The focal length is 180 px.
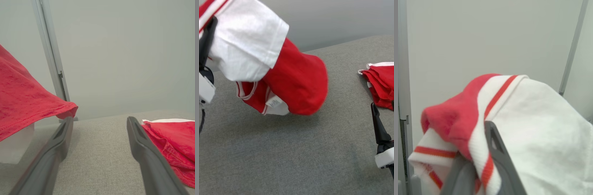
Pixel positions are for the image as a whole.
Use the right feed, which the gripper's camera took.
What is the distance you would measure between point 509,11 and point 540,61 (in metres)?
0.333

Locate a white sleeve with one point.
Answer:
(550,138)

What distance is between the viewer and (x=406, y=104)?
1.898ft

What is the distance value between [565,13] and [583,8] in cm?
14.4

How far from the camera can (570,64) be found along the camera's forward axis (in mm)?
1129

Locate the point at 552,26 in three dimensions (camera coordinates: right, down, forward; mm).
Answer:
(278, -348, 923)

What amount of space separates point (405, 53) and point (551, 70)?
78.6 cm

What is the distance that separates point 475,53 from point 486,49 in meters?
0.057

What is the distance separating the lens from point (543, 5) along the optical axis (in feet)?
2.757

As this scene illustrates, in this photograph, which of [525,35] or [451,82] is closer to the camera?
[451,82]

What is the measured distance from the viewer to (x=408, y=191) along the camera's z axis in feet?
2.158

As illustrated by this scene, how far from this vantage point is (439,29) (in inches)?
23.08

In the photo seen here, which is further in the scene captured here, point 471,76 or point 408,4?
point 471,76

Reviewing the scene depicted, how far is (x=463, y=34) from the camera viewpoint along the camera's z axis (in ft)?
2.148

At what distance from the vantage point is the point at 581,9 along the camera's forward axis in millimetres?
1019

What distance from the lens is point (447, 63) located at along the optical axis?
63.9 centimetres

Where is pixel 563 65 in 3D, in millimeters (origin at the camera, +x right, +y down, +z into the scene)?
(410, -192, 1116)

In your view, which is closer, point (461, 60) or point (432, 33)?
point (432, 33)
